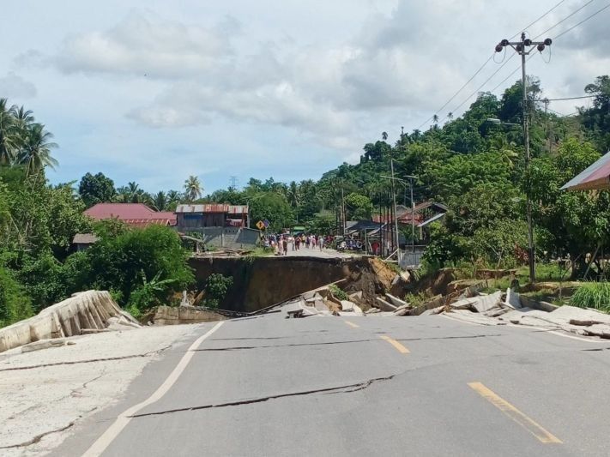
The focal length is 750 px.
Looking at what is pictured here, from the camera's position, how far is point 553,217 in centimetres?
2769

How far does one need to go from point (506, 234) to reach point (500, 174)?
35.5 meters

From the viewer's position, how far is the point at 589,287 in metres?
21.2

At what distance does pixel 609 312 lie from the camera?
19.2 metres

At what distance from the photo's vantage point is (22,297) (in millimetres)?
49159

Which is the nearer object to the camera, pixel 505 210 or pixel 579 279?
pixel 579 279

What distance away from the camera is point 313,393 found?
934 cm

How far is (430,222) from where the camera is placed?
63102 millimetres

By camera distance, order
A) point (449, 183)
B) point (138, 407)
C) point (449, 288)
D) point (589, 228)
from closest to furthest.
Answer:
point (138, 407) < point (589, 228) < point (449, 288) < point (449, 183)

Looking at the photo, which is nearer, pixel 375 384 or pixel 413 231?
pixel 375 384

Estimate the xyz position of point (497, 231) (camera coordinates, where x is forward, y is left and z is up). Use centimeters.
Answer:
(4054, -1044, -19)

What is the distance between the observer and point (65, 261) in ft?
211

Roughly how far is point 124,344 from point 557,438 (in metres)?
11.8

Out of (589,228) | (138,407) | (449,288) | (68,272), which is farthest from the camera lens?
(68,272)

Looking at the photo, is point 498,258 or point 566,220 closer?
point 566,220

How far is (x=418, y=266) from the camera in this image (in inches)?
2164

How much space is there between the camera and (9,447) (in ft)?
23.4

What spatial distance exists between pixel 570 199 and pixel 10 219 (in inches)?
1910

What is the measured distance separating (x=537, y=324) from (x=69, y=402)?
12587 millimetres

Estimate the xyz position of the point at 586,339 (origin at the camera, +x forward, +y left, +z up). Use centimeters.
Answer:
(1455, -549, -218)

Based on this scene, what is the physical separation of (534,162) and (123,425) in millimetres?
25459

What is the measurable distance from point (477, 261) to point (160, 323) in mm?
18121

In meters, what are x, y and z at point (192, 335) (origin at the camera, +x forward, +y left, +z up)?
(18.34, 2.76, -2.63)
